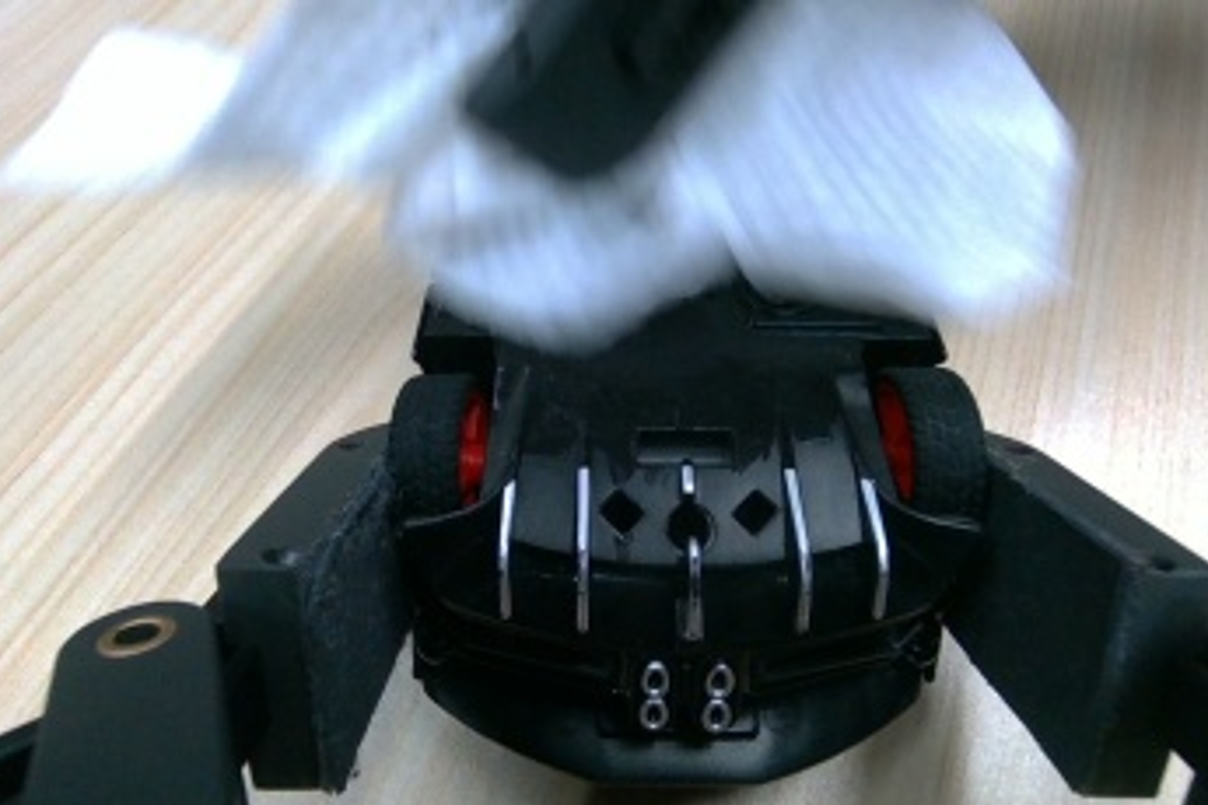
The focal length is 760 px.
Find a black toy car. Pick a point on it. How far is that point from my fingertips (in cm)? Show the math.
Where the fingertips would meet: at (674, 463), depth ≈ 11.2 cm
Black toy car: at (691, 498), depth ≈ 7.1 cm
Forward = object depth − fingertip depth = 7.1 − 11.2 = -4.1 cm
Right of the fingertips ≈ -0.2 cm
Down from the fingertips ≈ 0.1 cm
Distance = √(forward² + right² + down²) = √((-4.1)² + (-0.2)² + 0.1²) = 4.1 cm
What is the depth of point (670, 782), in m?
0.077
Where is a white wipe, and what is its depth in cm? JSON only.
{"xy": [856, 166], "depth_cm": 8.9}
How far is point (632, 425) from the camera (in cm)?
7.5
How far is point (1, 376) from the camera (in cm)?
15.8
